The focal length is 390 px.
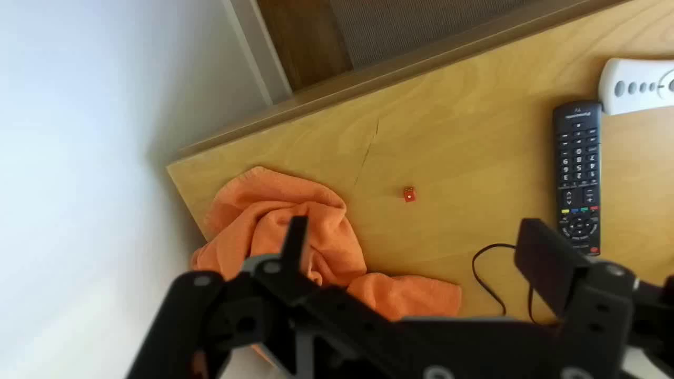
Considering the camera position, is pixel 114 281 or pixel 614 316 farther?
pixel 114 281

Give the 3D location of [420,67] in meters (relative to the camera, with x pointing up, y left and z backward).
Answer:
(0.162, -0.106, -0.507)

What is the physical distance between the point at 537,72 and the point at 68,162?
58.0cm

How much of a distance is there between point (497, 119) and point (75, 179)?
0.534 m

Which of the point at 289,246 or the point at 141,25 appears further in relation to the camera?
the point at 141,25

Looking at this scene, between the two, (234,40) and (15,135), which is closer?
(15,135)

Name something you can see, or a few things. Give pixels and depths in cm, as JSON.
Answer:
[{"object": "small die", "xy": [410, 193], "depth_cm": 54.4}]

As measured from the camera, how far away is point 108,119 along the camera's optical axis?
557 millimetres

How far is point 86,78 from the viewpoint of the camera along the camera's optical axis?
0.535m

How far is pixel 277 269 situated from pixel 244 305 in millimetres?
14

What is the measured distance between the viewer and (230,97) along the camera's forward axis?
919 mm

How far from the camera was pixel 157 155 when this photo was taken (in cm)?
63.4

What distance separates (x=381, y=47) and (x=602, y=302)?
4.021ft

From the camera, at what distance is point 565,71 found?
0.450 metres

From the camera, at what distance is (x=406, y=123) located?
1.678ft

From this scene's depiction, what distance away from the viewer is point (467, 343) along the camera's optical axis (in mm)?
87

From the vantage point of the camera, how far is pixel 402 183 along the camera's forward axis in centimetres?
54.8

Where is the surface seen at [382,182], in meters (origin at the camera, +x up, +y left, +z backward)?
(0.012, -0.062, -0.552)
